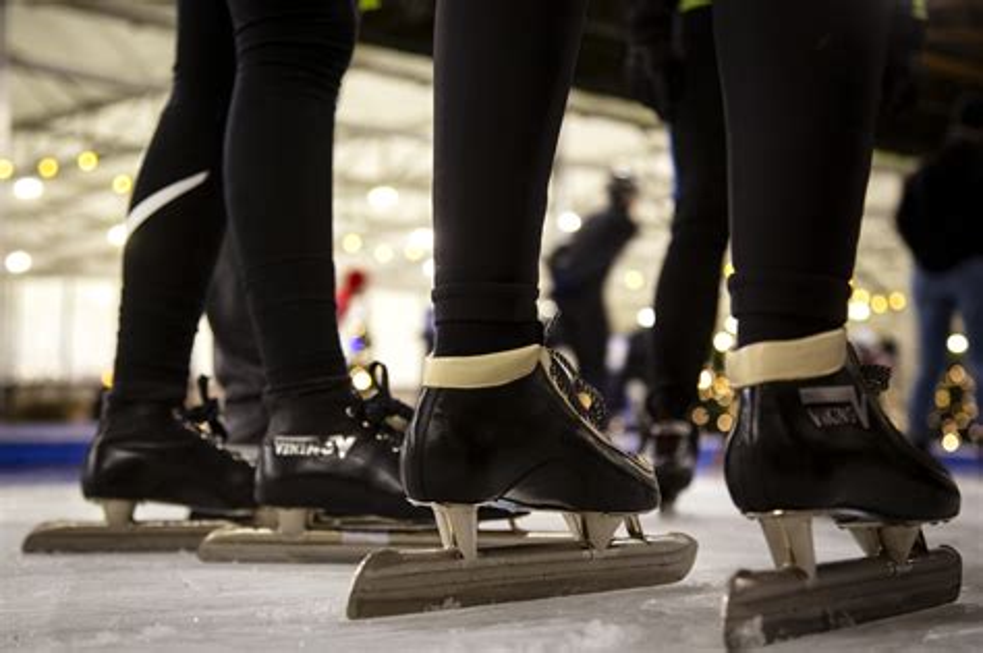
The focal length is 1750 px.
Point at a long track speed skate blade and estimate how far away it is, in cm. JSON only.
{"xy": [334, 544], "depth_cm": 203.0}
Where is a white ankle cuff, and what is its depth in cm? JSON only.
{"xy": [787, 359], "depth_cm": 161.2}
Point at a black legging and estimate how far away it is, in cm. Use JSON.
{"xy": [693, 226], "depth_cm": 277.7}
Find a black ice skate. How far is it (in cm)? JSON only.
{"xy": [519, 467], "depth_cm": 168.3}
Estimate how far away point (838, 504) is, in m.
1.600
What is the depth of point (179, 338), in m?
2.216
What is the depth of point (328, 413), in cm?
198.3
